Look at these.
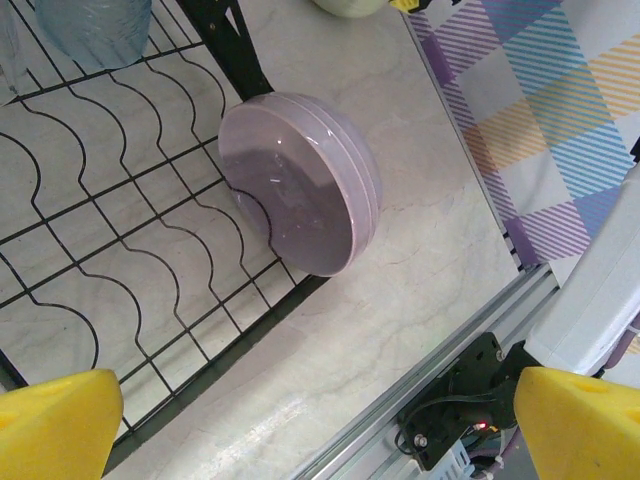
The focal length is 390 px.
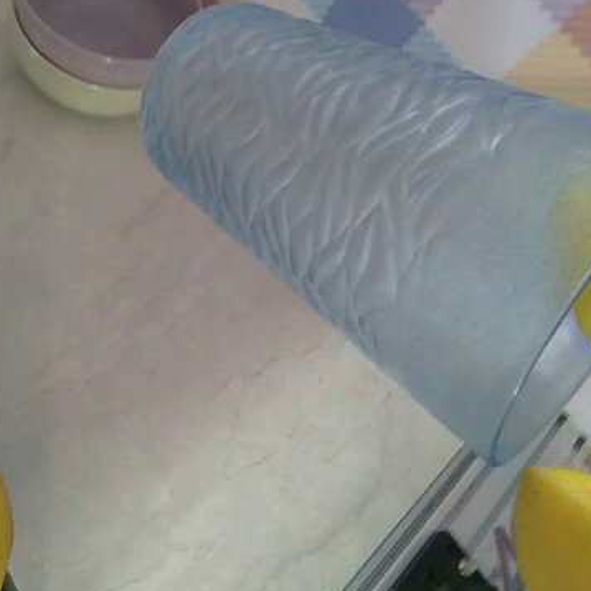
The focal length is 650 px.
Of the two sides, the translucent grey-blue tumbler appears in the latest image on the right.
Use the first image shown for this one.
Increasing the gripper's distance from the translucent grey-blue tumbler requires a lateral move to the right.
